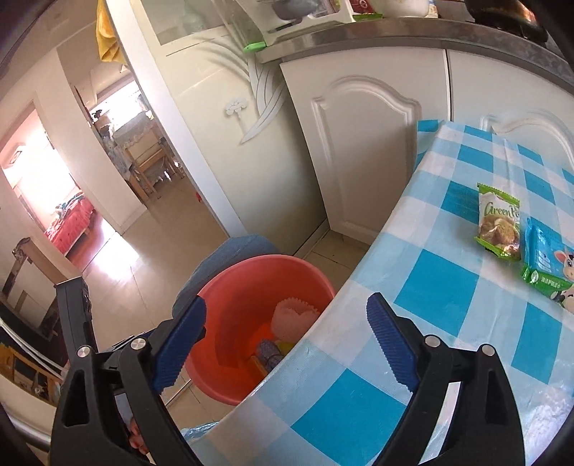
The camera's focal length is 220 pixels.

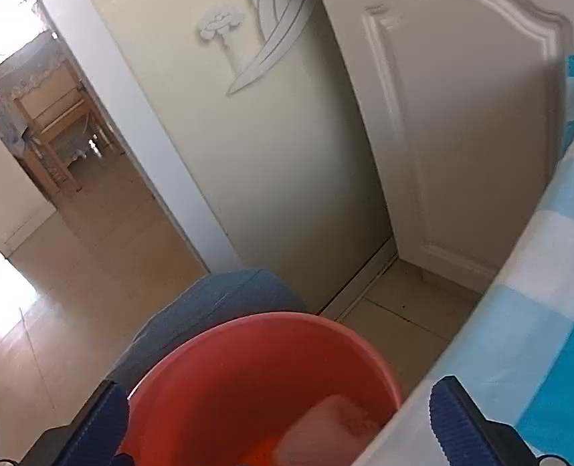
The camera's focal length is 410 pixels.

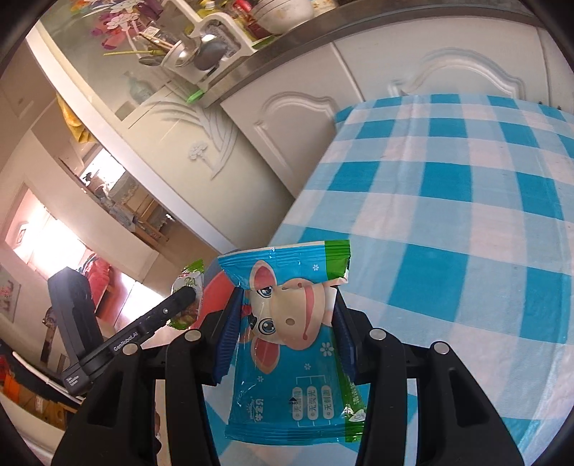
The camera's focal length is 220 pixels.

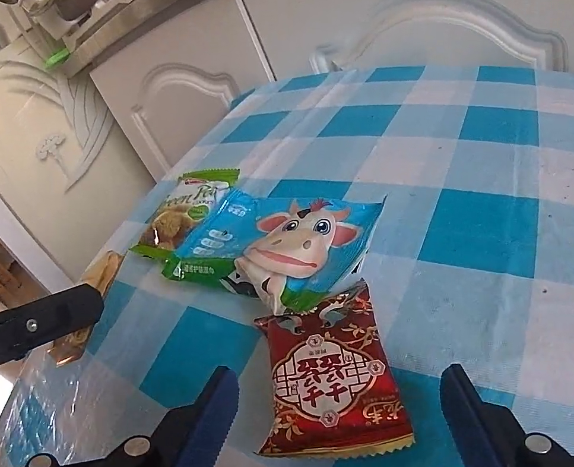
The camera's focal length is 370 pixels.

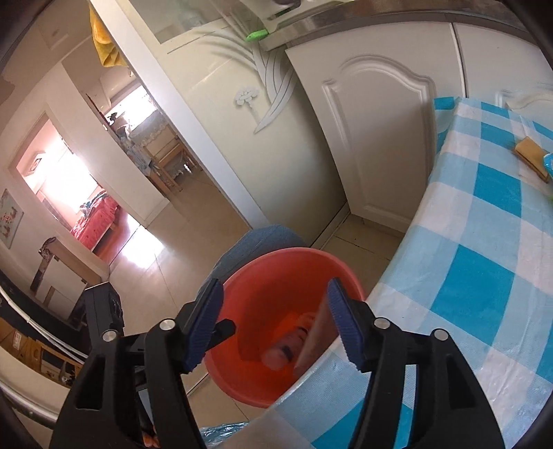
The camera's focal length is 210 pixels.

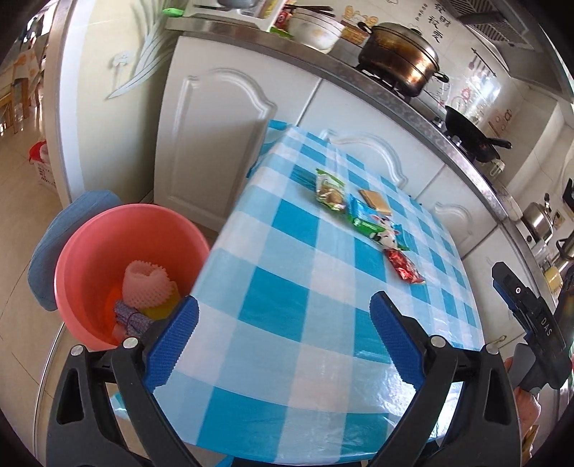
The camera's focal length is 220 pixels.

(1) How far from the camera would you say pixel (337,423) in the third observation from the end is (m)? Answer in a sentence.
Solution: The camera is 0.107 meters from pixel (337,423) in the third observation from the end.
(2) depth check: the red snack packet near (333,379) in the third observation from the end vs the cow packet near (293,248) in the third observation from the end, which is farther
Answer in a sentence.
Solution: That's the cow packet.
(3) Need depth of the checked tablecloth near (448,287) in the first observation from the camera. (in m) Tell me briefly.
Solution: Roughly 0.129 meters.
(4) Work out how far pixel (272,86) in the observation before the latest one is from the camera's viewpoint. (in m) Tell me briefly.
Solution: About 0.498 meters.
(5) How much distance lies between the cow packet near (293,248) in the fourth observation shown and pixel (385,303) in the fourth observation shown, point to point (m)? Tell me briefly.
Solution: ~0.048 meters
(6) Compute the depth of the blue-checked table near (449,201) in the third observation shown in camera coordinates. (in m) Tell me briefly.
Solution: About 0.164 meters from the camera.
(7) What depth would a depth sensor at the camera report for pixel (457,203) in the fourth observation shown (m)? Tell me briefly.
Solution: Roughly 0.181 meters.
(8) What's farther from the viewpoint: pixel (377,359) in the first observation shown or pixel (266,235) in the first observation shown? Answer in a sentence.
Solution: Pixel (266,235) in the first observation shown is the farther one.
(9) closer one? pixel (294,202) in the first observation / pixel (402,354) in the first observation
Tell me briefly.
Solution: Pixel (402,354) in the first observation.
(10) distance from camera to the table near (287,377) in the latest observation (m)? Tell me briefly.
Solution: 0.142 meters, roughly.
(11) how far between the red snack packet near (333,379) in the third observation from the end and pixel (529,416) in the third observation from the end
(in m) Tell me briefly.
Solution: About 0.073 meters, straight-line.
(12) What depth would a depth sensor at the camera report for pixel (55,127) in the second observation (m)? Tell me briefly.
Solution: 2.039 meters from the camera.
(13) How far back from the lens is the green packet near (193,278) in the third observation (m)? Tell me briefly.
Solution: 0.216 meters.
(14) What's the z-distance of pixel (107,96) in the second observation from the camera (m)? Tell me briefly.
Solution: 0.435 meters from the camera.
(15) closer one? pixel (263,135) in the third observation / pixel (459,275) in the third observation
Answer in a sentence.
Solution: Pixel (459,275) in the third observation is nearer the lens.
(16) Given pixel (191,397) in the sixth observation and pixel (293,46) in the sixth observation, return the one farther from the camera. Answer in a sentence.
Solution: Pixel (293,46) in the sixth observation is more distant.
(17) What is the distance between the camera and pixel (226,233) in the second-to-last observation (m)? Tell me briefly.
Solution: About 1.297 meters from the camera.
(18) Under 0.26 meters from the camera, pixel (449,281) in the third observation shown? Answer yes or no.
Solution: yes
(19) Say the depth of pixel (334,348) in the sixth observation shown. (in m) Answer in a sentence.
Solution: It's roughly 0.175 meters from the lens.
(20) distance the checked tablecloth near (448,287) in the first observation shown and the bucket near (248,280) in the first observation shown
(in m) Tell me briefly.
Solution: Best guess: 0.281 meters.
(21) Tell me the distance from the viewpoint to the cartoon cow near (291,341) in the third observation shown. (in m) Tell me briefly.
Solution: Somewhere near 0.100 meters.
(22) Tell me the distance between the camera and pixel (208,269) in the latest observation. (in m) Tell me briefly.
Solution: Looks like 0.175 meters.
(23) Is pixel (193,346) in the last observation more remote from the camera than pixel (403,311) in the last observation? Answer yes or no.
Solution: no
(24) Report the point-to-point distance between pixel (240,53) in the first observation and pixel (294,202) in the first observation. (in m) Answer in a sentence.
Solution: I'd say 0.539 meters.
